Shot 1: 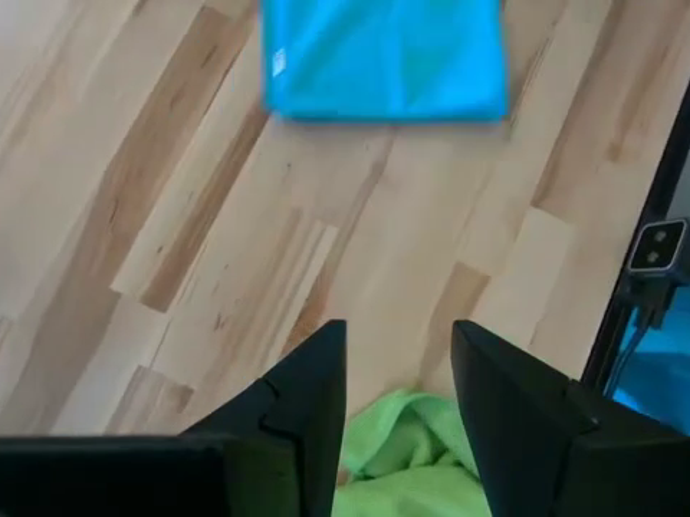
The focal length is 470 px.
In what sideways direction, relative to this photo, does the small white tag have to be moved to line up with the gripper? right
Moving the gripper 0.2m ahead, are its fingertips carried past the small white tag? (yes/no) No
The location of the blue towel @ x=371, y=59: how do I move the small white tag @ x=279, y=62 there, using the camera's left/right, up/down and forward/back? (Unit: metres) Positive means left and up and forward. -0.072, +0.005, +0.007
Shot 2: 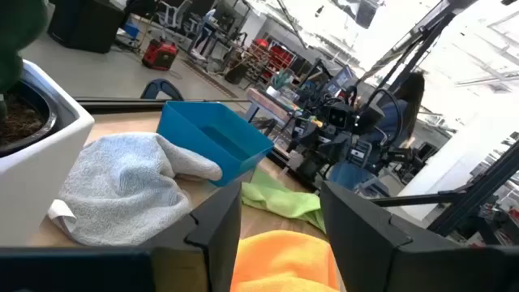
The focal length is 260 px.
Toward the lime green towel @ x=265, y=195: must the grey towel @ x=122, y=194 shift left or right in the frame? right
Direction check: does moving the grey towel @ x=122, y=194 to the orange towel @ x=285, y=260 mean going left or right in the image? right
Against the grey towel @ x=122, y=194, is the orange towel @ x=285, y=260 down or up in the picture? down
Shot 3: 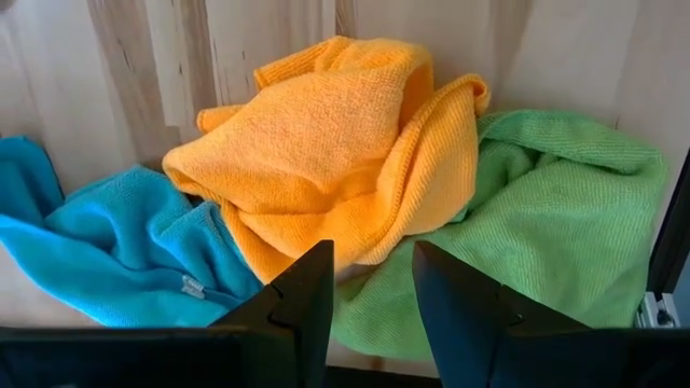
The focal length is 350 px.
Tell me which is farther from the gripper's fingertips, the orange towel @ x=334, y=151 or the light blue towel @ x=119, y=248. light blue towel
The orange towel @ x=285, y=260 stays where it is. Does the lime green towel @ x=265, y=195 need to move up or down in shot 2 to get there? down
